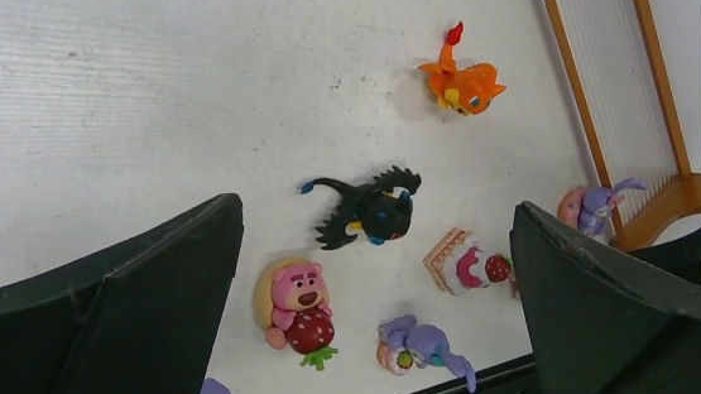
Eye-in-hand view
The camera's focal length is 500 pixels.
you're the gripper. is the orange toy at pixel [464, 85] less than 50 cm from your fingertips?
Yep

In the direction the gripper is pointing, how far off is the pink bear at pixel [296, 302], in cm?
5.1 cm

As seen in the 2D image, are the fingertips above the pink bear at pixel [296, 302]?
Yep

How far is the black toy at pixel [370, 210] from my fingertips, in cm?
21.2 cm

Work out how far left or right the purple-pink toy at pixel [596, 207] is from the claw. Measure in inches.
8.6 in to the right

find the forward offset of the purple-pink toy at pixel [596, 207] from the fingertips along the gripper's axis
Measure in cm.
20.6 cm

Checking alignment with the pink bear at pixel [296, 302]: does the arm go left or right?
Left

